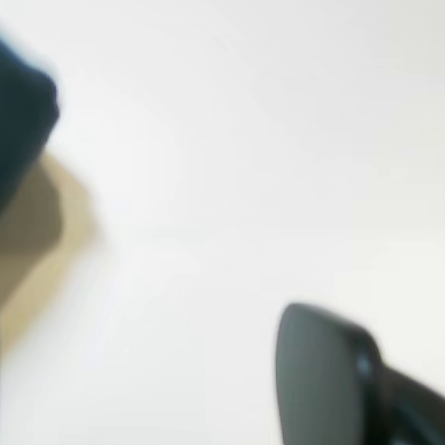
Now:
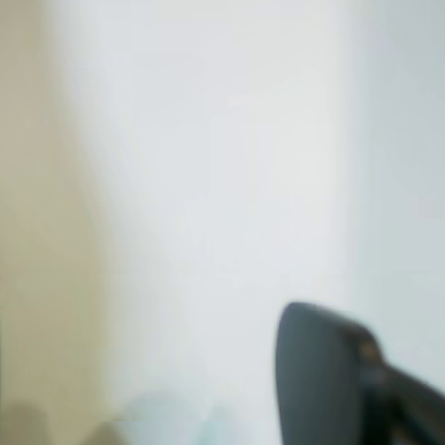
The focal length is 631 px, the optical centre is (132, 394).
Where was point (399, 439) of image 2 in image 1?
on the gripper
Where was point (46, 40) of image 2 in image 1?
hidden
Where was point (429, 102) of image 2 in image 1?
out of view
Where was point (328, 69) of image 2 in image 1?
out of view
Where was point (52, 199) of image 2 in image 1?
out of view
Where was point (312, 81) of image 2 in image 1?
out of view
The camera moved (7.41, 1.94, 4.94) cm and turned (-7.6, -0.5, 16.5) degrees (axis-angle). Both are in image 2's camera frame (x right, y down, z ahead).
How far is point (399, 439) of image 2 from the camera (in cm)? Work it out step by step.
Match in image 1: it moves with the camera, so can't triangulate
Depth: about 7.8 cm
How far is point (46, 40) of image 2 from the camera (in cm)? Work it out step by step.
Match in image 1: hidden, so can't triangulate
Depth: about 14.3 cm
